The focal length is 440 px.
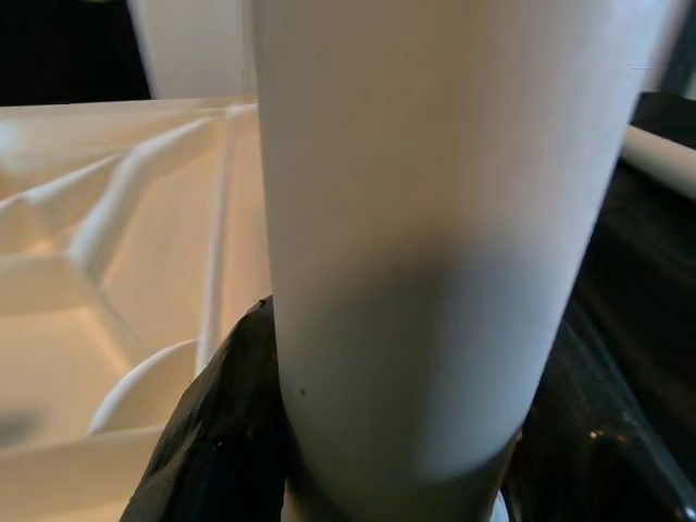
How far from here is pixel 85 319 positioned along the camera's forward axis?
0.634ft

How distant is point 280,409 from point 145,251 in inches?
8.23

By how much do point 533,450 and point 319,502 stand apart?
0.03m

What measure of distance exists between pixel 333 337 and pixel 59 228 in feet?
0.89

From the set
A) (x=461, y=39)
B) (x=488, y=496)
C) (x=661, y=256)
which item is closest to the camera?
(x=461, y=39)

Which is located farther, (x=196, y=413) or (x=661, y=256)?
(x=661, y=256)

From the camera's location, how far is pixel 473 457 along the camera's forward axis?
58mm

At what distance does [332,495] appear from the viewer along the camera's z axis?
0.207 ft

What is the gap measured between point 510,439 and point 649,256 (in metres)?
0.21

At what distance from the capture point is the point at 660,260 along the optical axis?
0.22m

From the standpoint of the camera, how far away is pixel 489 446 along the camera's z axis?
59 millimetres

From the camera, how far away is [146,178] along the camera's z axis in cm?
31.7

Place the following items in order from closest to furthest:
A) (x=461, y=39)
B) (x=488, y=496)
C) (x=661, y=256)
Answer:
(x=461, y=39) → (x=488, y=496) → (x=661, y=256)

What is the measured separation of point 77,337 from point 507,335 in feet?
0.61

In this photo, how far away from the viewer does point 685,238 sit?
24.3 cm

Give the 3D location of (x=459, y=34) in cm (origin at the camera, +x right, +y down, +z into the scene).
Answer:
(1.1, -2.3, 4.4)

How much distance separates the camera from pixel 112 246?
24.1 centimetres

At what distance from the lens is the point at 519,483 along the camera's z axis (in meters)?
0.06

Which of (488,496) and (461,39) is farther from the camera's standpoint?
(488,496)

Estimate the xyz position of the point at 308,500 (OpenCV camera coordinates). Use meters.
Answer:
(-0.006, 0.038, 0.067)

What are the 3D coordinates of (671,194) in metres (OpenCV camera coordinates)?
(0.232, -0.045, 0.311)
